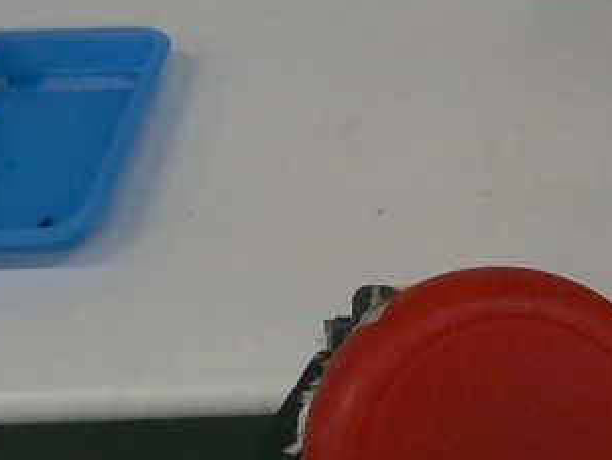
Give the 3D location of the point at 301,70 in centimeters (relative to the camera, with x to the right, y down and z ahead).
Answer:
(-0.3, -13.5, 69.4)

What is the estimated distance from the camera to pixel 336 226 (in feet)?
1.793

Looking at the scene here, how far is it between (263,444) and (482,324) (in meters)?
0.024

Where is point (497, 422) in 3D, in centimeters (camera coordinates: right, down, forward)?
(1.6, 1.6, 6.8)

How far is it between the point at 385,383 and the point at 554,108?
59.7 cm

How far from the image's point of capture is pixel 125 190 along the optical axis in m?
0.594

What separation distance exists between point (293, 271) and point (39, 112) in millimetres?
277

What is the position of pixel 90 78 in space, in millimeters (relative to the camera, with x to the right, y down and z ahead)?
(-178, -127, 708)

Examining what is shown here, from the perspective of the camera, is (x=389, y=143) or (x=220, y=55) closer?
(x=389, y=143)

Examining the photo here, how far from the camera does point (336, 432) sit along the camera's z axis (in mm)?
69

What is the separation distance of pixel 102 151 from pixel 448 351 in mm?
585

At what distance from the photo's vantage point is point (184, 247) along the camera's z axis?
1.792ft

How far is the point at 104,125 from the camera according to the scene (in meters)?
0.653

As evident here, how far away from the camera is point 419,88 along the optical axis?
0.660 metres

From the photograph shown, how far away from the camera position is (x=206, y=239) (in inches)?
21.61

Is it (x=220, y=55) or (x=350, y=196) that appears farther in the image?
(x=220, y=55)

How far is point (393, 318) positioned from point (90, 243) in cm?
50.8

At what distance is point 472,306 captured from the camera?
0.070 metres

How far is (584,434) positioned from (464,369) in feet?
0.038

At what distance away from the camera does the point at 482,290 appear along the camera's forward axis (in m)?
0.071
